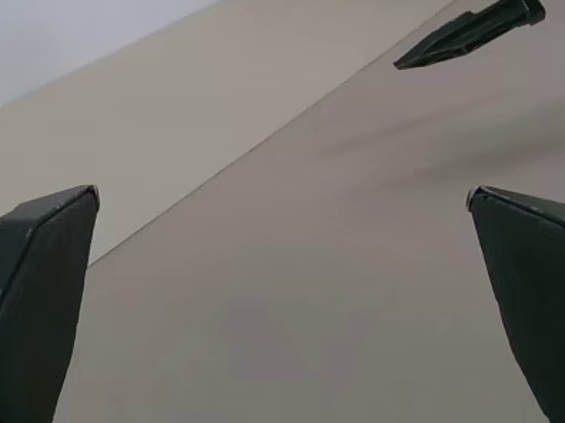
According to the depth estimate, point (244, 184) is 45.1 cm from the camera.
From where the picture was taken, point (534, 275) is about 8.8 cm away.
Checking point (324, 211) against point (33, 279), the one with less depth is point (33, 279).
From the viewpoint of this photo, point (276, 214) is 41.1 cm away.
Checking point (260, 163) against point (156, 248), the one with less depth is point (156, 248).
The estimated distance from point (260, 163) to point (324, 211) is 9.7 cm.
